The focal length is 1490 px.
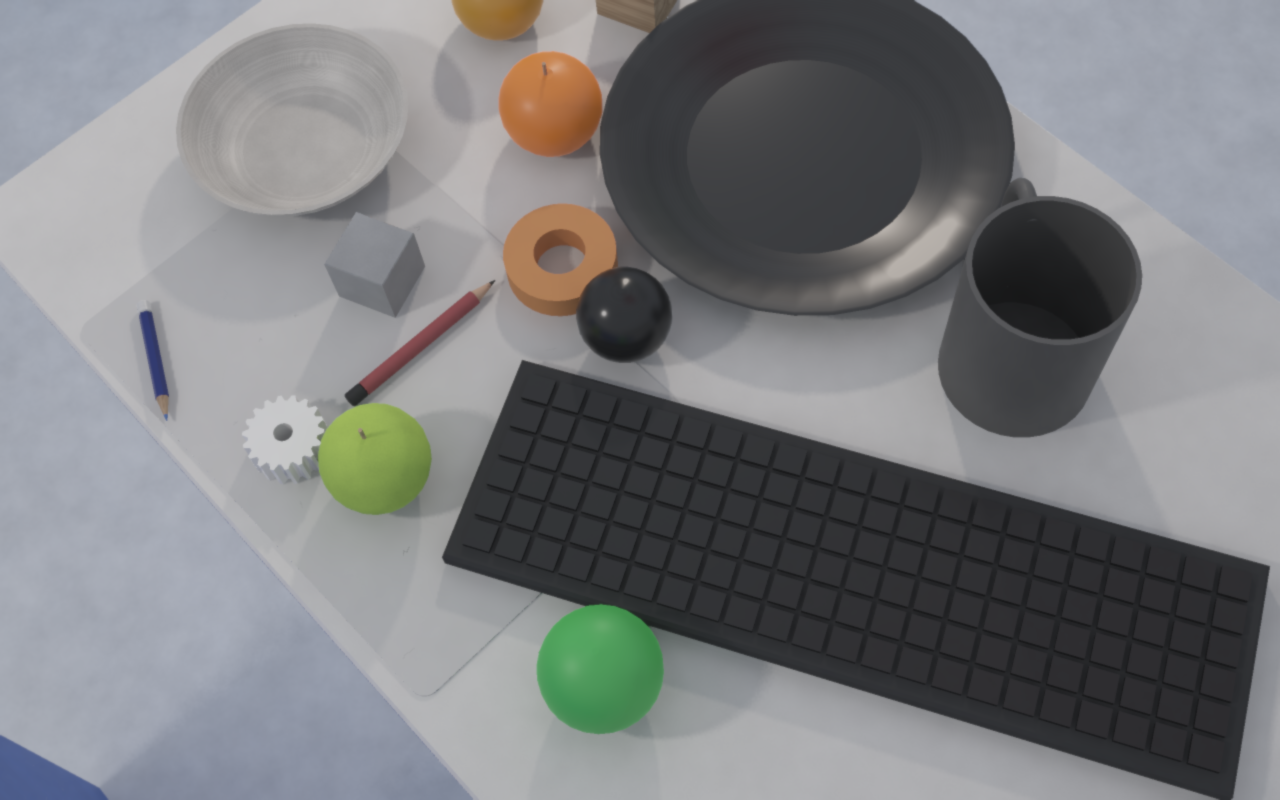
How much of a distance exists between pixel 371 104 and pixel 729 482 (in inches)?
13.98

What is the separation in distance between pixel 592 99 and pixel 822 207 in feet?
0.519

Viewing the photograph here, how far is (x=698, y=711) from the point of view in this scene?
2.633 ft

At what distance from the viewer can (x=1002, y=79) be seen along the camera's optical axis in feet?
6.749

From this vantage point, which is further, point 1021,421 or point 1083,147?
point 1083,147

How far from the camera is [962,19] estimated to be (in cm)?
210.6

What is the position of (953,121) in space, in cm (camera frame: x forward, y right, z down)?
(94.7, 19.9, -17.7)

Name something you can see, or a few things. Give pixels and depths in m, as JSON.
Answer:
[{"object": "pen", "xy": [416, 345], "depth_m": 0.897}, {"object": "pencil", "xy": [153, 355], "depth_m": 0.904}]

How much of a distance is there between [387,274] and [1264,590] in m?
0.522

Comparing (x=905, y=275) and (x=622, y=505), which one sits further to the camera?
(x=905, y=275)

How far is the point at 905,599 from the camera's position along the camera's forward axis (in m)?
0.805

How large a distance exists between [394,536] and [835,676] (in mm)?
261

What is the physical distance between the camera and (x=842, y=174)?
0.943 metres

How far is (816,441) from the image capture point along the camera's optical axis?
853 mm

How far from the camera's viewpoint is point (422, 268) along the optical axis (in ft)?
3.043

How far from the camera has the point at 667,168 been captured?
37.25 inches

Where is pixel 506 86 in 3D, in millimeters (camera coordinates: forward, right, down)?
(928, -83, -195)

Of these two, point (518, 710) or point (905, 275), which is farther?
point (905, 275)
